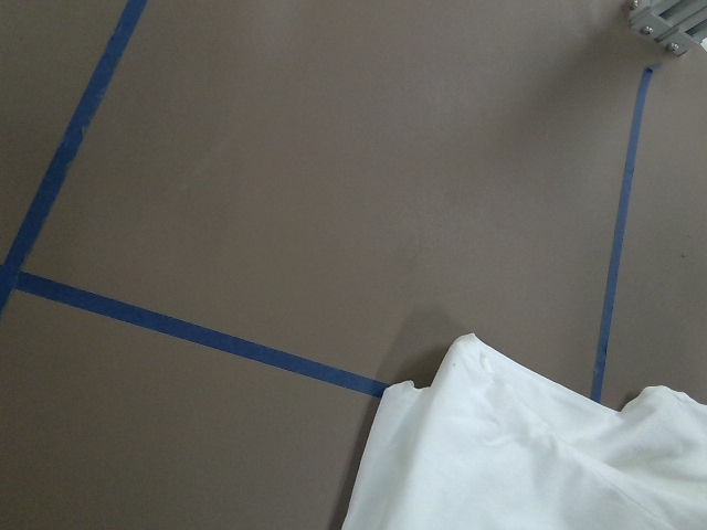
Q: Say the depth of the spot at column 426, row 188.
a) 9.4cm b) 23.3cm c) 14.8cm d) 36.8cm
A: d
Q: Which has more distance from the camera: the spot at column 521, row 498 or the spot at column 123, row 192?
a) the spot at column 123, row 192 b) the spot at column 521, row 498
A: b
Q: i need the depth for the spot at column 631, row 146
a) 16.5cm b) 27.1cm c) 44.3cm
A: c
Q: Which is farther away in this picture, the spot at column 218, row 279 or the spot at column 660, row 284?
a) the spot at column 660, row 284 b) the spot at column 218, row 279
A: a
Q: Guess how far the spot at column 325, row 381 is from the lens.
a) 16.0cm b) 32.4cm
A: b
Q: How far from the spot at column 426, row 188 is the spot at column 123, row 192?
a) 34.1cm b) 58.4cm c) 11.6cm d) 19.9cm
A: d
